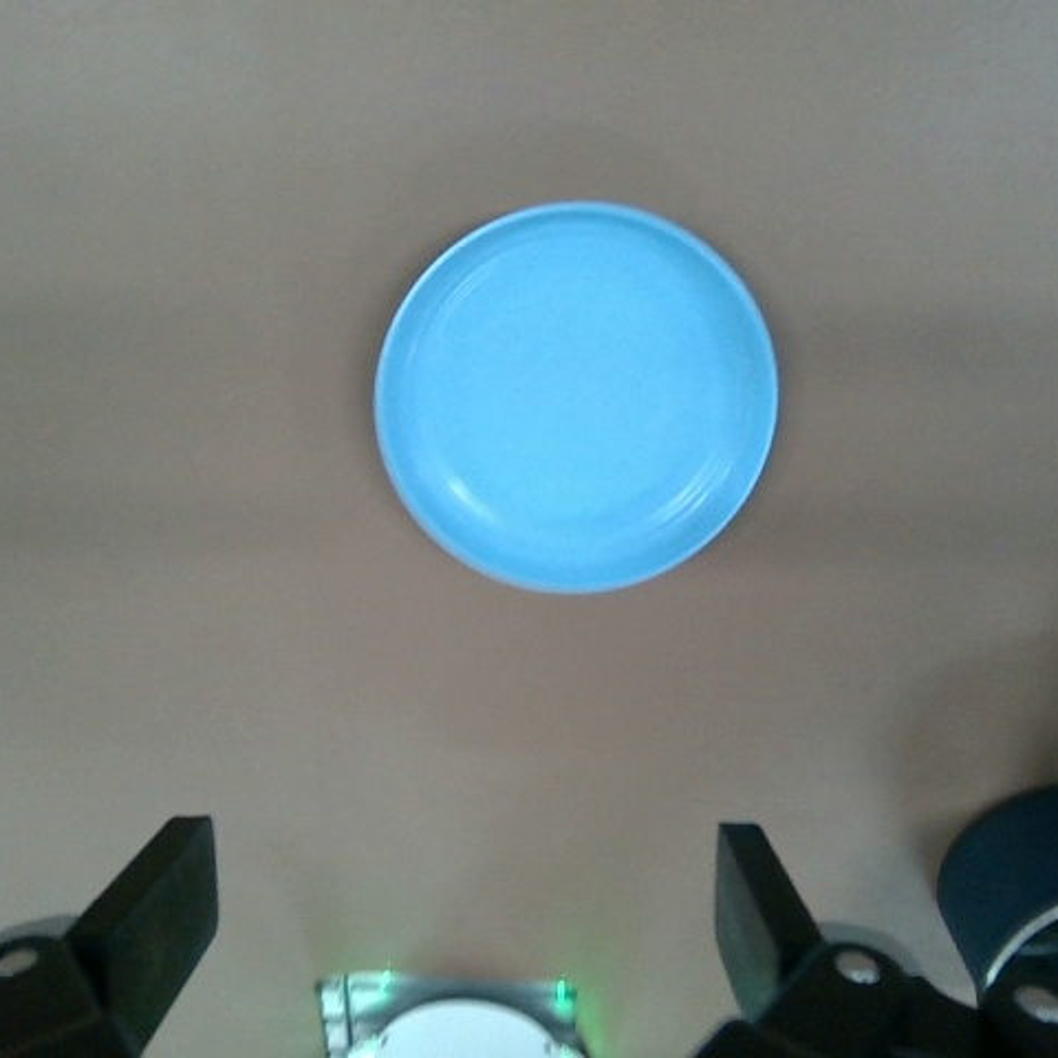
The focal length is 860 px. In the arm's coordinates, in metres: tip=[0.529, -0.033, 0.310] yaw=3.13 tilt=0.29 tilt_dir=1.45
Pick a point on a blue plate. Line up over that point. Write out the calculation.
Blue plate: pixel (576, 406)
Spot straight below the gripper: (521, 419)
Gap right in the picture ≈ 0.028 m
Gap up in the picture ≈ 0.006 m
Picture right, in the arm's axes = (cos(yaw), sin(yaw)) = (cos(3.13), sin(3.13)) = (-1.000, 0.012)
Picture up, in the arm's axes = (-sin(yaw), cos(yaw)) = (-0.012, -1.000)
Move = gap right × picture right + gap up × picture up = 0.028 × (-1.000, 0.012) + 0.006 × (-0.012, -1.000) = (-0.028, -0.006) m
New position = tip + move = (0.529, -0.033) + (-0.028, -0.006) = (0.501, -0.039) m
Distance to move = √((-0.028)² + (-0.006)²) = 0.029 m
Lined up already (within 0.02 m)? 0.029 ≥ 0.02, so no
